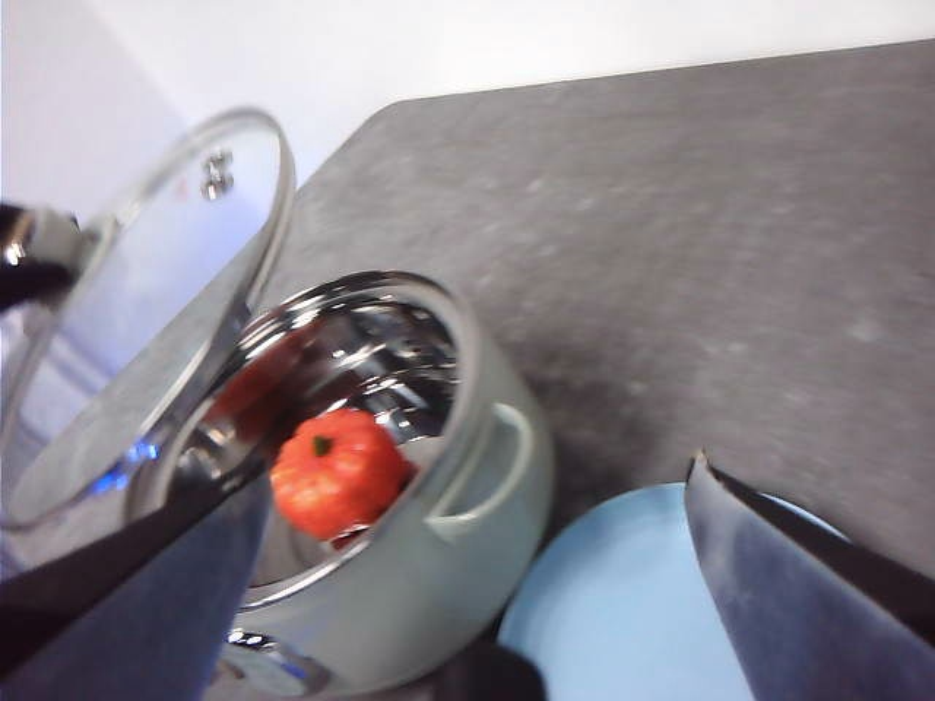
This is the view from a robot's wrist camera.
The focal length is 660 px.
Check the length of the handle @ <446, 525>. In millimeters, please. around 70 mm
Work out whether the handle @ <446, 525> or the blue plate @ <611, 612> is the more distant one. My answer is the blue plate.
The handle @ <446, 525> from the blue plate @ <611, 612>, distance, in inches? The distance is about 4.9 in.
